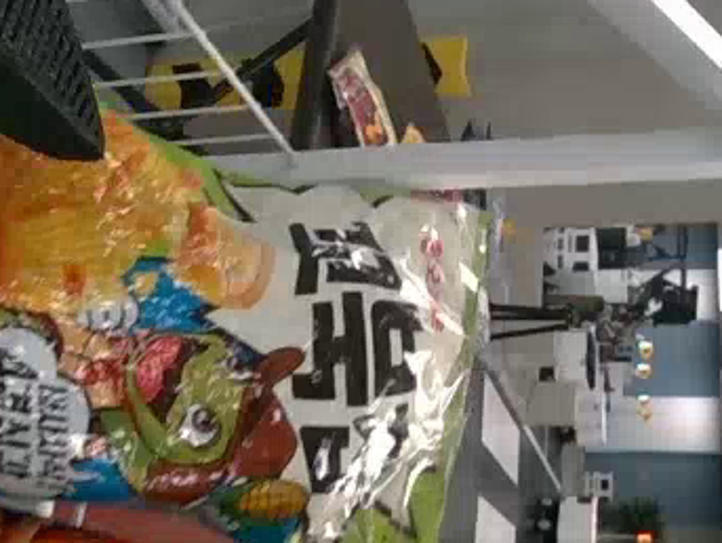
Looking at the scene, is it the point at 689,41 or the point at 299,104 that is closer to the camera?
the point at 689,41

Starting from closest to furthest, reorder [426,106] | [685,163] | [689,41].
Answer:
[689,41], [685,163], [426,106]

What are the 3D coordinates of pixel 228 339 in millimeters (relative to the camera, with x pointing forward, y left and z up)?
(288, 45, -24)

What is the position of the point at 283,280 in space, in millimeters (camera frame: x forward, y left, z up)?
(298, 27, -4)

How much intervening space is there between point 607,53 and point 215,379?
1.640 m

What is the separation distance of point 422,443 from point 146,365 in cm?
10.9

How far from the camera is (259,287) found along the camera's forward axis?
0.294 meters

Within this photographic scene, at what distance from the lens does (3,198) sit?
0.887 feet

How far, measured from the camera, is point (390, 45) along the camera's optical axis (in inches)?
57.83

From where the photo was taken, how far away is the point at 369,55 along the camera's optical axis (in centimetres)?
136.2

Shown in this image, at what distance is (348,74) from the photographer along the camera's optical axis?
1.214 metres

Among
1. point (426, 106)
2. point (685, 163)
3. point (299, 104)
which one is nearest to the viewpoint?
point (685, 163)

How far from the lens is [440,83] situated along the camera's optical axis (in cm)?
186.4

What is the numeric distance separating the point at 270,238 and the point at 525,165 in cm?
11.5

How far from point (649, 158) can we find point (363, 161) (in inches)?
4.78

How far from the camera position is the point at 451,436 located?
34.0cm

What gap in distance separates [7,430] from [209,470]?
0.064m

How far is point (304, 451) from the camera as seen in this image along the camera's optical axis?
29.3 centimetres

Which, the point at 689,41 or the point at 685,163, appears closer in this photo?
the point at 689,41

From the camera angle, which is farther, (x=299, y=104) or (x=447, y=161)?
(x=299, y=104)

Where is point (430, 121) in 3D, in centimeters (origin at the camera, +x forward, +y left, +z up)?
(162.8, -13.6, 28.8)

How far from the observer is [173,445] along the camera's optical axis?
27.8cm

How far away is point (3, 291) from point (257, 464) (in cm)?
9.8
